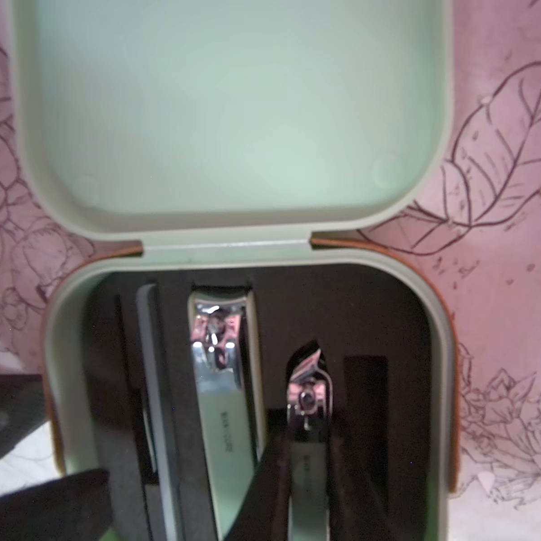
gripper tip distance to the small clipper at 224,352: 4.0cm
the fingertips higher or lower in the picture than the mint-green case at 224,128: lower
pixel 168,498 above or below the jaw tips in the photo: below
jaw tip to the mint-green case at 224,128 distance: 8.9cm
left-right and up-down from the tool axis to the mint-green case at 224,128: left 2.4cm / up 8.2cm
